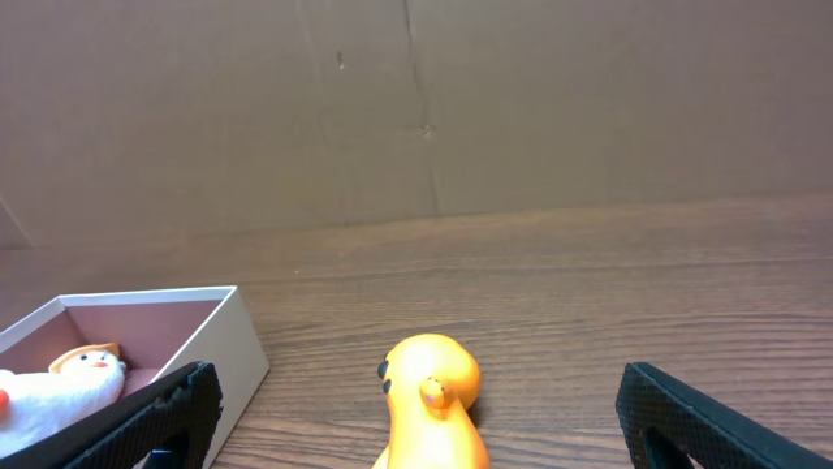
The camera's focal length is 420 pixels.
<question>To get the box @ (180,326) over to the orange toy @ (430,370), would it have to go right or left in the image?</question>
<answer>right</answer>
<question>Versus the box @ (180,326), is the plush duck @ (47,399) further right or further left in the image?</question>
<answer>left</answer>
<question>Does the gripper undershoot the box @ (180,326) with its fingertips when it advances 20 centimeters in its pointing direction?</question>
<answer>yes</answer>
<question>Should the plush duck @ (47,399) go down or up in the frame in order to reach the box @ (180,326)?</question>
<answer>up</answer>
